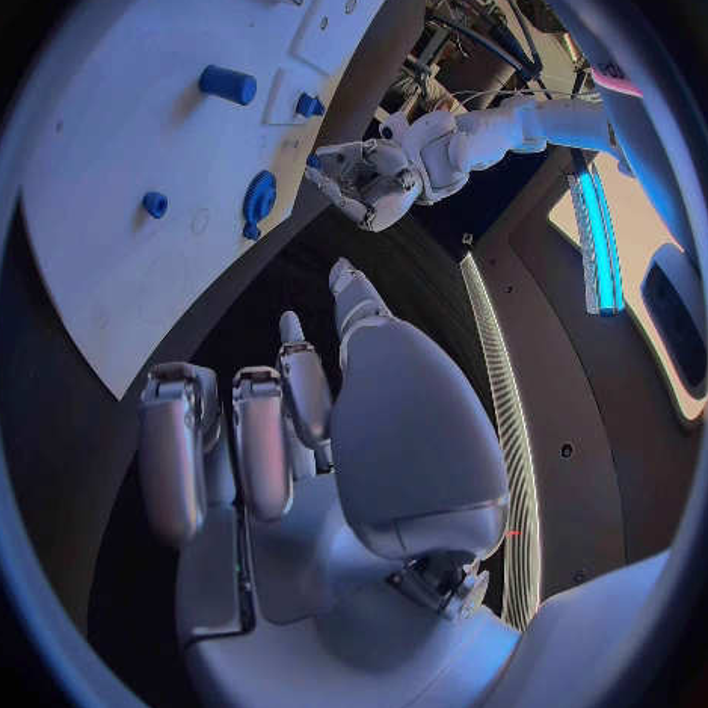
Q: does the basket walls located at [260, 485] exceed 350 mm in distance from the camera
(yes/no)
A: I can't find the basket walls in this picture.
